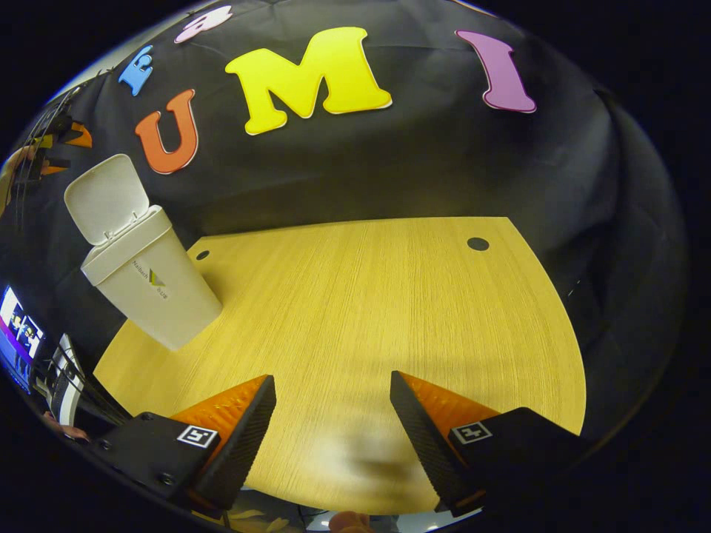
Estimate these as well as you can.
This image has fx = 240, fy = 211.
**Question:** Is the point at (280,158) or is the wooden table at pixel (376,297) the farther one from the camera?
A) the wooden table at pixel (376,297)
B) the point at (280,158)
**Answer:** B)

